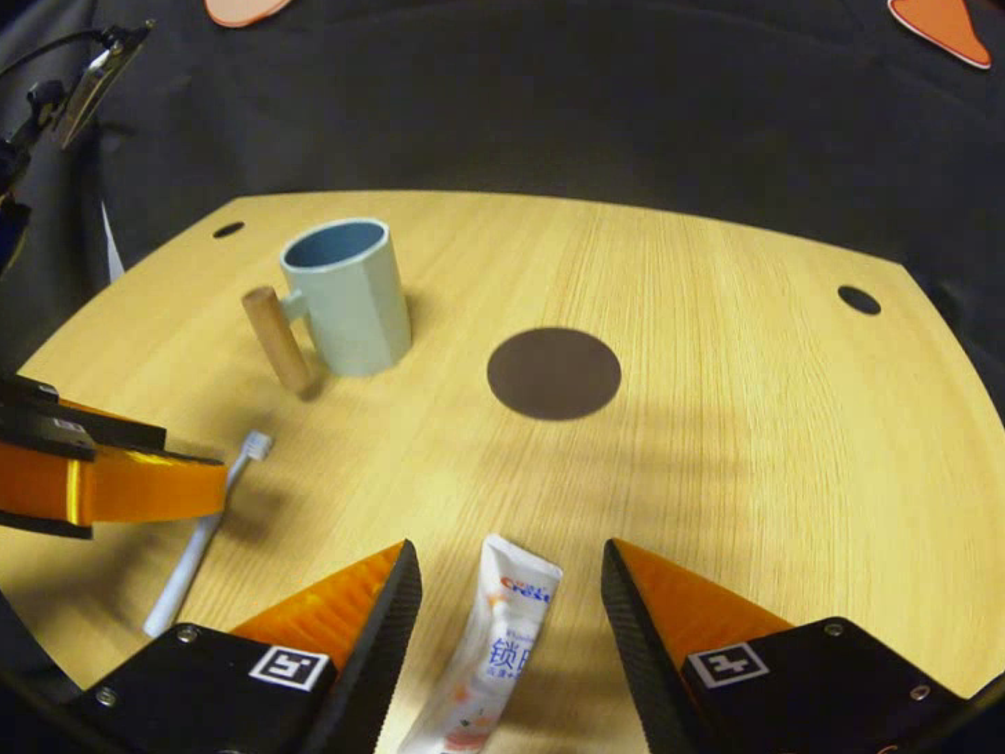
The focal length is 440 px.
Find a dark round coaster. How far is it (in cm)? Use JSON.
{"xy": [552, 363], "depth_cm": 29.3}
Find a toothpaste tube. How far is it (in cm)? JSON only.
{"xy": [516, 576], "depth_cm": 17.7}
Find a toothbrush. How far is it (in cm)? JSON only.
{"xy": [258, 443], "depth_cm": 24.3}
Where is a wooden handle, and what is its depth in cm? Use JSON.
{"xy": [264, 312], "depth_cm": 21.1}
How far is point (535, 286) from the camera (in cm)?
36.3
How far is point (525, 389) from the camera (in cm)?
27.7
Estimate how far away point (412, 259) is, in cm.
40.8
